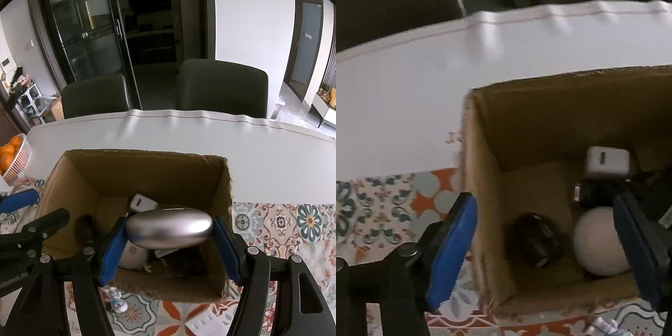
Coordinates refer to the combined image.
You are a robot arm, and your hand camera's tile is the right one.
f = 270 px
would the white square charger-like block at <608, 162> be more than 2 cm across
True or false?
true
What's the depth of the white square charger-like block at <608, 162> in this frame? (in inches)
about 10.5 in
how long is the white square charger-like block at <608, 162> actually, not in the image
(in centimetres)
about 4.6 cm
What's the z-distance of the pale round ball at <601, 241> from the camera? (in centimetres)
about 23.1 cm
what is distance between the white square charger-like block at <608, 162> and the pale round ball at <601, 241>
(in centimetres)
about 8.0 cm
